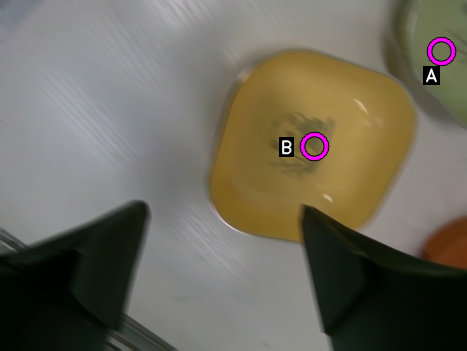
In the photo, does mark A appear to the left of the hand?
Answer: no
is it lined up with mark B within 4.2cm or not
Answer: no
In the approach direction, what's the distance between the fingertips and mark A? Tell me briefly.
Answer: Approximately 13cm.
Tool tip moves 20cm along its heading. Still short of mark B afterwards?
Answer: no
